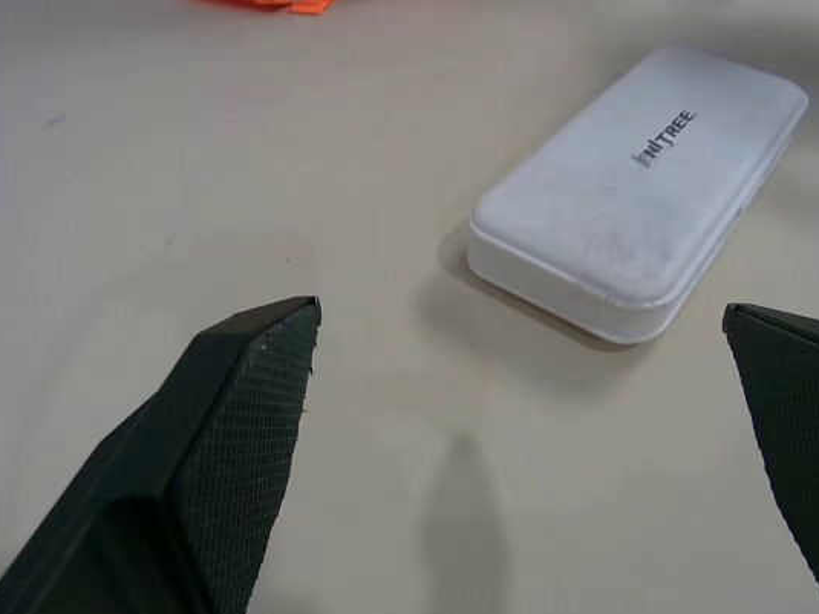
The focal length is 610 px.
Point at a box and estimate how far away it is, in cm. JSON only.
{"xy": [643, 187], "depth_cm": 21.4}
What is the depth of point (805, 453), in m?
0.078
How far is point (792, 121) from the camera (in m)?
0.256
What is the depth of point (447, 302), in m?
0.211
